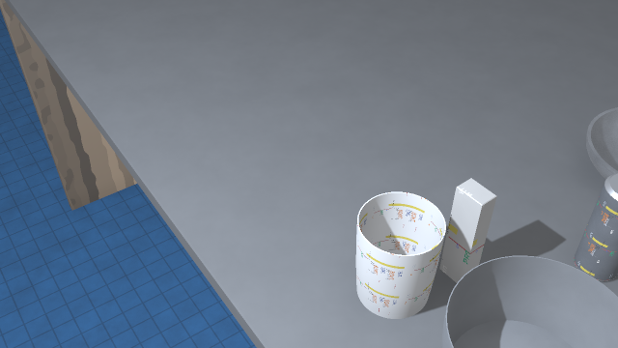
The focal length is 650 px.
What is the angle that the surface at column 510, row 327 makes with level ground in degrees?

0 deg.

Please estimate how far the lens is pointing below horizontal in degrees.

42 deg.

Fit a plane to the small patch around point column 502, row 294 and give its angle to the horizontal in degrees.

82 deg.

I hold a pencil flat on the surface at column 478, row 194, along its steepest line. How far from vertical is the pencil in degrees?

89 deg.

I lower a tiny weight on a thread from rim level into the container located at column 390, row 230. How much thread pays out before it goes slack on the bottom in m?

0.11 metres.

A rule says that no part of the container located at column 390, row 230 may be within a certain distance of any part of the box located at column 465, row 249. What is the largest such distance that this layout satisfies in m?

0.02 metres.

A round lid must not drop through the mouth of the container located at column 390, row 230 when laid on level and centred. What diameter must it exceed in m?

0.09 metres.

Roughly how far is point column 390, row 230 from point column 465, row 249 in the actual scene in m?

0.09 metres.

